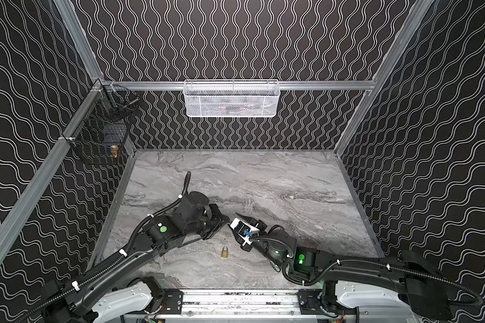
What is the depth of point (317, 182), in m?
1.09
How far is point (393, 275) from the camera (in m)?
0.45
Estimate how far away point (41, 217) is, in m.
0.64
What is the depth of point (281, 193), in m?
1.04
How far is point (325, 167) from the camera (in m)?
1.16
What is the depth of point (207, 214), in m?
0.64
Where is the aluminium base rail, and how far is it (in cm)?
(212, 304), 76.8 cm
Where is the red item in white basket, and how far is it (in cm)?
(224, 107), 97.1 cm
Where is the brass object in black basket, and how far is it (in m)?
(114, 148), 0.823 m
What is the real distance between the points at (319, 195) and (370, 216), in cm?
23.3
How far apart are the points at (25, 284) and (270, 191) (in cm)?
92.3
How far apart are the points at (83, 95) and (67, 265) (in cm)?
63.5
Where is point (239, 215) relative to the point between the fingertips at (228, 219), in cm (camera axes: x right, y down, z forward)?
3.5, -1.8, -2.6
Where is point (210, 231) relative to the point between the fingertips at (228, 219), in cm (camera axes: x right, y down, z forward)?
-5.5, 1.7, -8.5
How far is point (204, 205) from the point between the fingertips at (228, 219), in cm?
20.4
